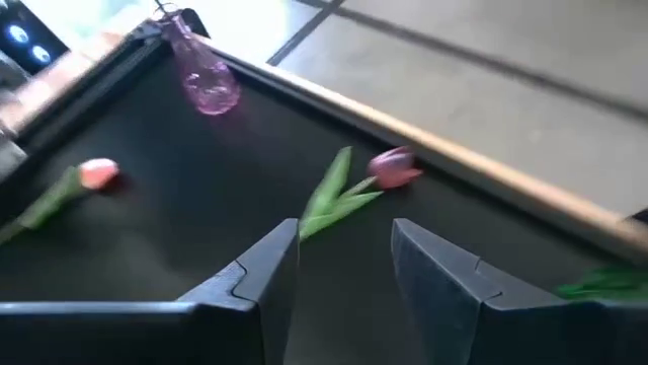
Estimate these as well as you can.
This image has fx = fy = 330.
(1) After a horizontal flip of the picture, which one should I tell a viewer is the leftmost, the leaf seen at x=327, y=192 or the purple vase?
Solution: the leaf
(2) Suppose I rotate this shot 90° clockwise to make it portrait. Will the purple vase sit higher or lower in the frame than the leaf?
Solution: higher
